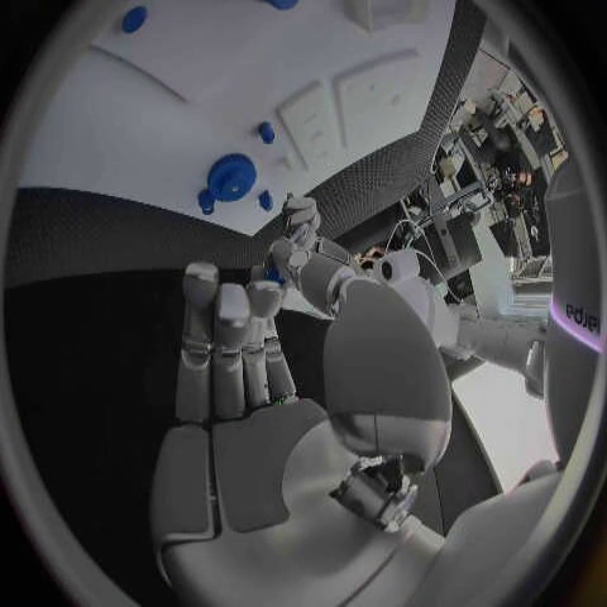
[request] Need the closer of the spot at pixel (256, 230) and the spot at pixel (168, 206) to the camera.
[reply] spot at pixel (168, 206)
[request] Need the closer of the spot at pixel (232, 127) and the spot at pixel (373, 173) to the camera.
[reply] spot at pixel (232, 127)
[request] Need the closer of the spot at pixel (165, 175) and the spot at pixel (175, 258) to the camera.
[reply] spot at pixel (165, 175)
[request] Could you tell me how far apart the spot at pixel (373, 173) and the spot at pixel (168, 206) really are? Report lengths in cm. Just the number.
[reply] 39.2
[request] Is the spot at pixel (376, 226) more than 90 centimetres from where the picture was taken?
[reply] Yes.
